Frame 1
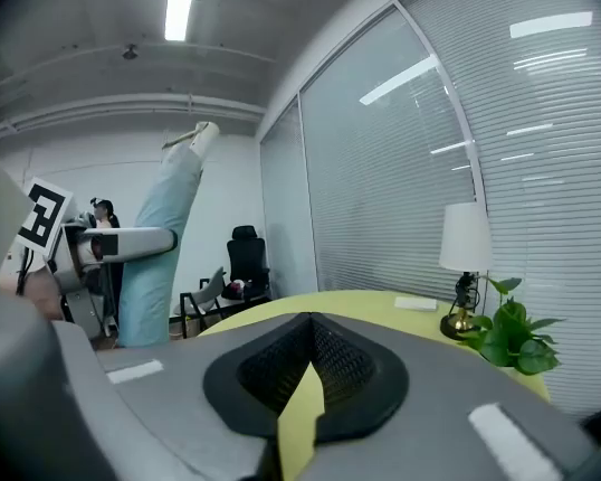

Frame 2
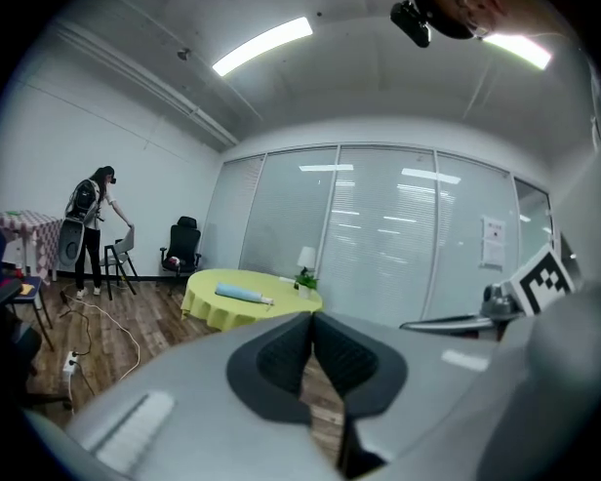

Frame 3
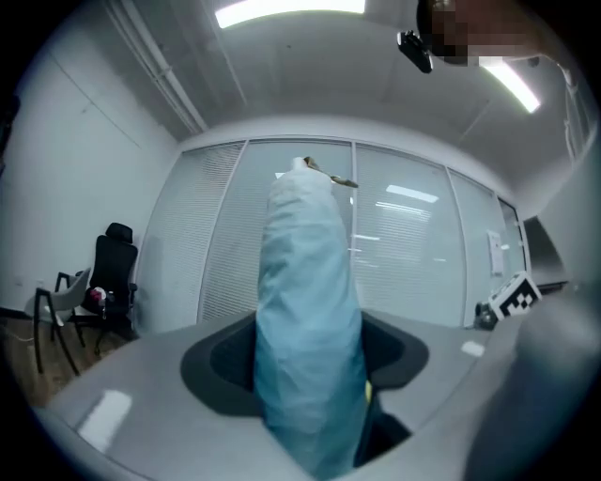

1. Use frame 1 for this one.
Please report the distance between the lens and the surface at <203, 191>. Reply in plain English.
The surface at <203, 191> lies at roughly 6.8 feet from the camera.
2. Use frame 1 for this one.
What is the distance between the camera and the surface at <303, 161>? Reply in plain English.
In camera coordinates, the surface at <303, 161> has a depth of 4.4 feet.
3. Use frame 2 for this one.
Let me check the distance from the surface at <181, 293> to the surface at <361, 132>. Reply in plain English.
The vector from the surface at <181, 293> to the surface at <361, 132> has a length of 11.1 feet.
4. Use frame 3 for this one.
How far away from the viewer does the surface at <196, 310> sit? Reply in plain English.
Seen from the camera, the surface at <196, 310> lies at a depth of 2.9 feet.
